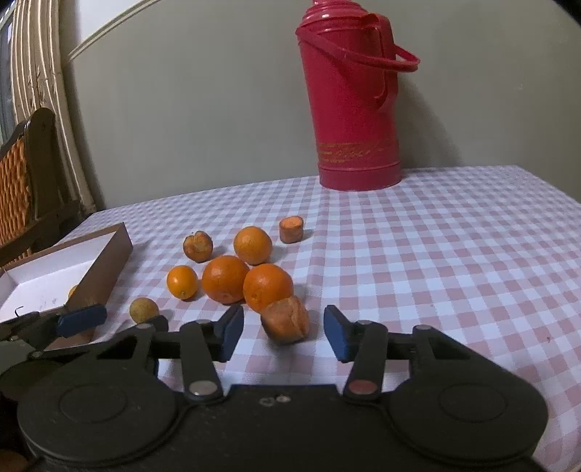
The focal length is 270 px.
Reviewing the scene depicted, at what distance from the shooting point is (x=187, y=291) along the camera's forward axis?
233mm

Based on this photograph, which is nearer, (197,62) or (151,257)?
(151,257)

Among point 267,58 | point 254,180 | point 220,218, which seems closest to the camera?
point 220,218

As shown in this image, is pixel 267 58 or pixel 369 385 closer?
pixel 369 385

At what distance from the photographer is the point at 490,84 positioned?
0.374 metres

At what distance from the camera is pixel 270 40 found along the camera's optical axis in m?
0.439

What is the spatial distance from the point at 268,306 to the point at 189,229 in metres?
0.273

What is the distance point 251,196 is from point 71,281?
34.2 cm

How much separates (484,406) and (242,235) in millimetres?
245

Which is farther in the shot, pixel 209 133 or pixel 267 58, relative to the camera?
pixel 209 133

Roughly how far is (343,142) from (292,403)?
0.403m

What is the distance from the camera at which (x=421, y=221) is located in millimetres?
294

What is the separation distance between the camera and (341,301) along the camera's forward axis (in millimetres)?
205

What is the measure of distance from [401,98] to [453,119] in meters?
0.123

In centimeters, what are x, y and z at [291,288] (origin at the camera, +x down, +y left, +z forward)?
(3.1, -0.5, 19.6)

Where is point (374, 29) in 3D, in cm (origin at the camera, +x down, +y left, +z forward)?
(-32.6, -13.5, 29.3)

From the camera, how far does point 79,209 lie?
65.9 cm

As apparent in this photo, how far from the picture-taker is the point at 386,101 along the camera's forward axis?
33.6 cm

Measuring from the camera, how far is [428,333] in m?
0.083

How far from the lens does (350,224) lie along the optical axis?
317 millimetres

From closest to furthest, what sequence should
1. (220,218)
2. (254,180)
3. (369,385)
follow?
(369,385) < (220,218) < (254,180)

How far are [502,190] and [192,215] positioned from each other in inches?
21.28

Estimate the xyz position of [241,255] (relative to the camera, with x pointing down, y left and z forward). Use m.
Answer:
(0.009, 0.042, 0.264)
